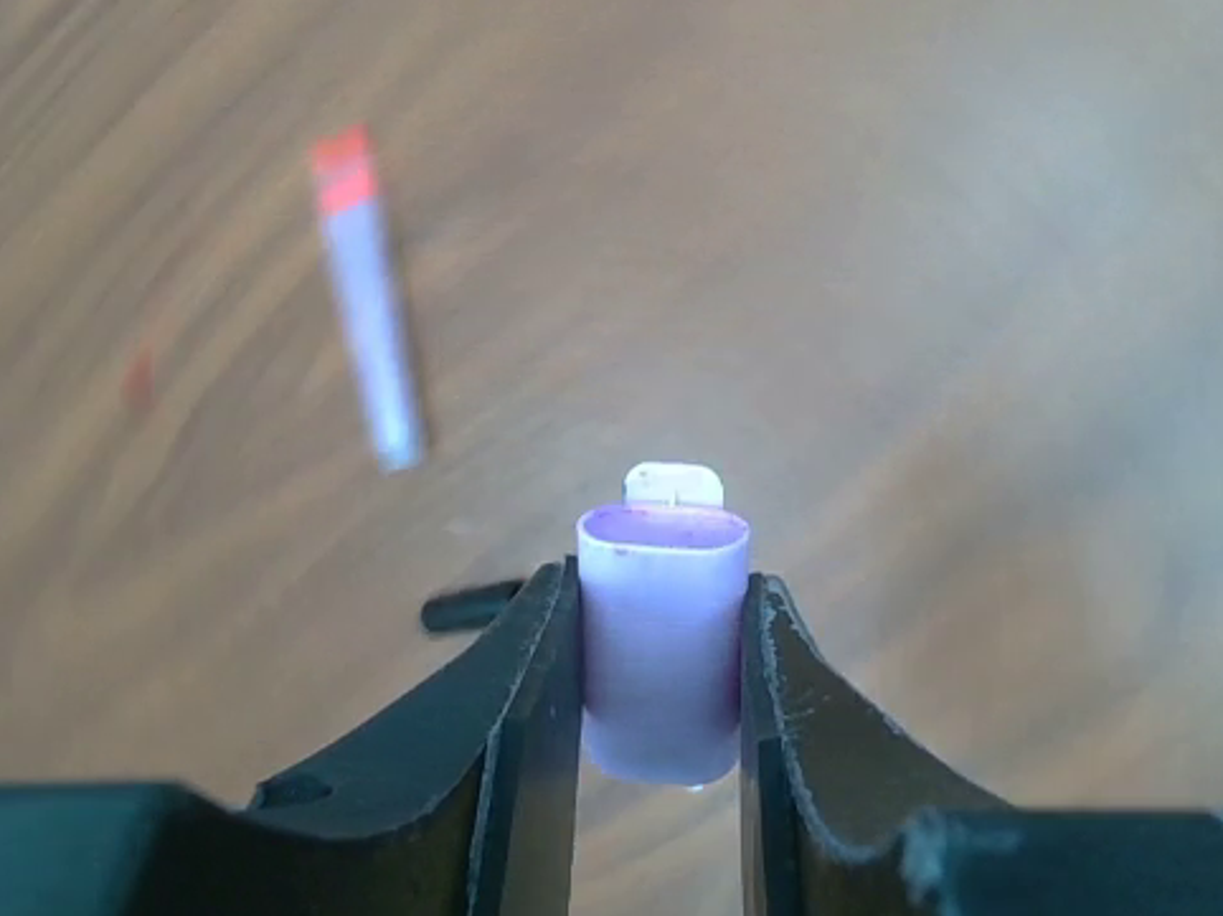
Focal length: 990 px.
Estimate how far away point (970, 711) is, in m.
0.261
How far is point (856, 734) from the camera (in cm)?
8.5
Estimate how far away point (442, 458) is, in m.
0.299
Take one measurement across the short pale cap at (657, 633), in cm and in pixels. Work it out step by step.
Actual size ≈ 4.7 cm
Endpoints: (650, 783), (666, 463)
Size in the image = √((666 - 650)² + (783 - 463)²) = 320 px
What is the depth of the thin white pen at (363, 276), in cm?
31.4
